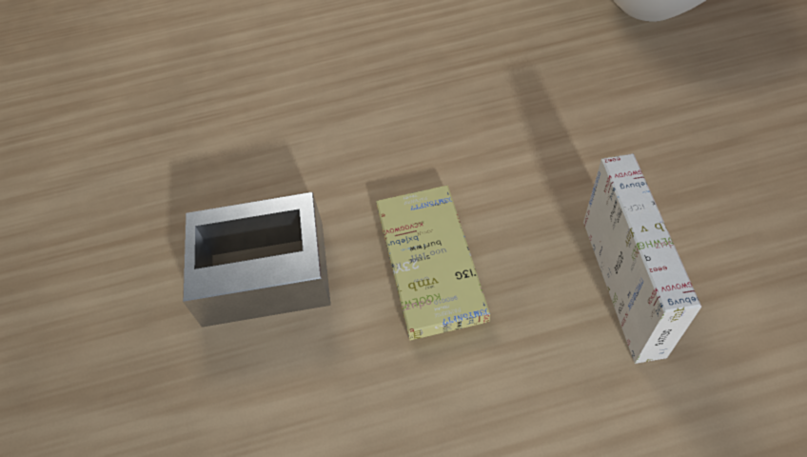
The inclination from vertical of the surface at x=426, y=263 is 90 degrees.
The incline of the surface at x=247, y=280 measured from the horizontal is 0 degrees.
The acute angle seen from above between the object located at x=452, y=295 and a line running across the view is 77 degrees.
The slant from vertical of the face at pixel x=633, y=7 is 34 degrees.
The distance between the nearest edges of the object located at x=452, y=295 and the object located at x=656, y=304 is 2 inches.
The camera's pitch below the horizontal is 57 degrees.
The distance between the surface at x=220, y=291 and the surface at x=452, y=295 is 4 inches.
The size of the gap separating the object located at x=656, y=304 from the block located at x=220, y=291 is 5 inches.
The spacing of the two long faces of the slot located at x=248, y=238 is 1 inch.
